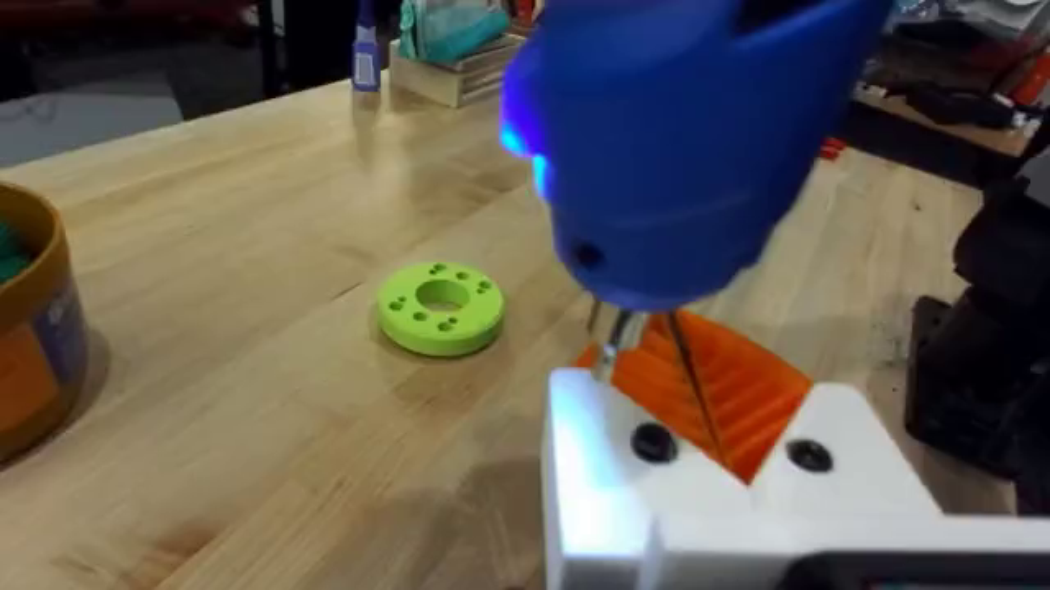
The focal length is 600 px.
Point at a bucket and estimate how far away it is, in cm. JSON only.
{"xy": [41, 317], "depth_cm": 27.5}
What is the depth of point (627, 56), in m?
0.071
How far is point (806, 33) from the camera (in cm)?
6.8
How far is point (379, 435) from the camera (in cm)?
34.3
